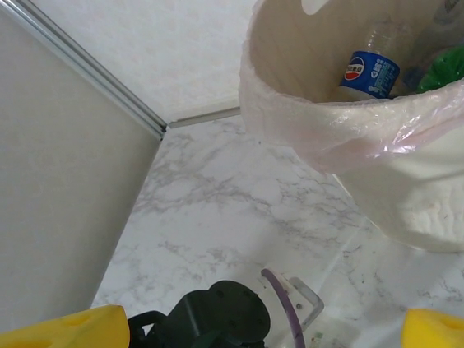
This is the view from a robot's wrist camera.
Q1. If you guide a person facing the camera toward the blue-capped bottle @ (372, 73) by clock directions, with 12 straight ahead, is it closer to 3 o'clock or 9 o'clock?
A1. 9 o'clock

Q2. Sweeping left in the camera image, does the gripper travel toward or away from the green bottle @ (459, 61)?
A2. away from

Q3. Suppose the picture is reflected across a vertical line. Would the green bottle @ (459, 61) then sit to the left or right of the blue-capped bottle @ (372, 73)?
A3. left

